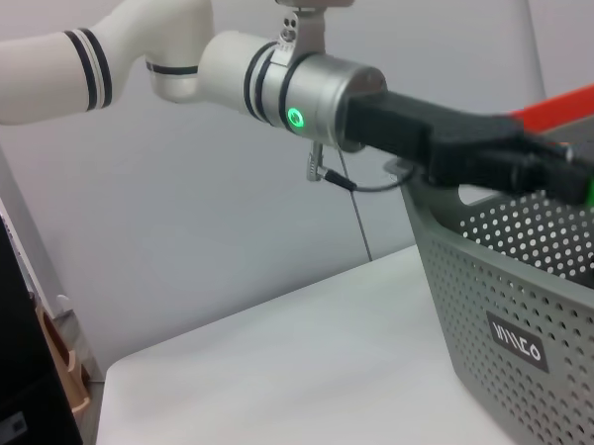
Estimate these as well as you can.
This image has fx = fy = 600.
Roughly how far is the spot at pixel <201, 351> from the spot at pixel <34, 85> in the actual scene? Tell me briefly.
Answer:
Just about 15.4 inches.
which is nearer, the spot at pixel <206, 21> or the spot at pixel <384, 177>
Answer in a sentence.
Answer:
The spot at pixel <206, 21> is the nearer one.
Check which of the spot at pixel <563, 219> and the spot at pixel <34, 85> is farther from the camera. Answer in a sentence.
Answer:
The spot at pixel <563, 219>, it's more distant.
